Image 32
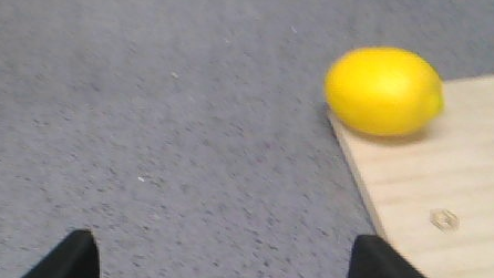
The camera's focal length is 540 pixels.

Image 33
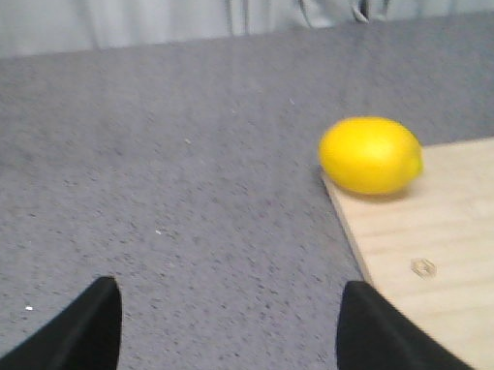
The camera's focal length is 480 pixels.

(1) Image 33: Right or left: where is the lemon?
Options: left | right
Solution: right
